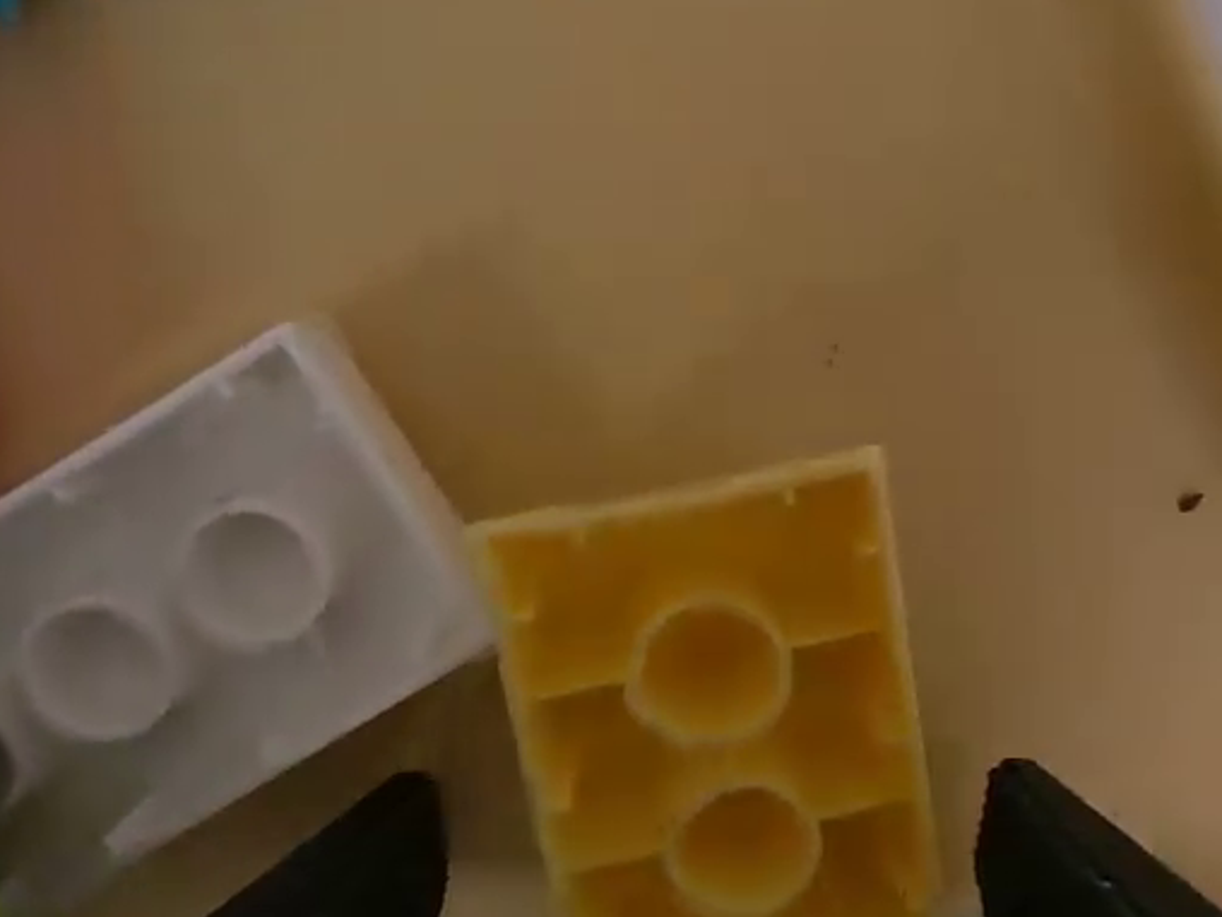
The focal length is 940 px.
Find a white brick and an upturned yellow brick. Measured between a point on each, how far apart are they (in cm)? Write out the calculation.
White brick: at (212, 590), depth ≈ 8.1 cm
Upturned yellow brick: at (720, 735), depth ≈ 8.0 cm
Gap in the image plane ≈ 4.6 cm
Depth gap = 8.1 - 8.0 = 0.1 cm
Total distance = √(gap in the image plane² + depth gap²) = √(4.6² + 0.1²) = 4.6 cm
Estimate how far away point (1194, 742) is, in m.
0.103
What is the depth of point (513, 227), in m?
0.088
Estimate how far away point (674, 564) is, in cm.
8.2
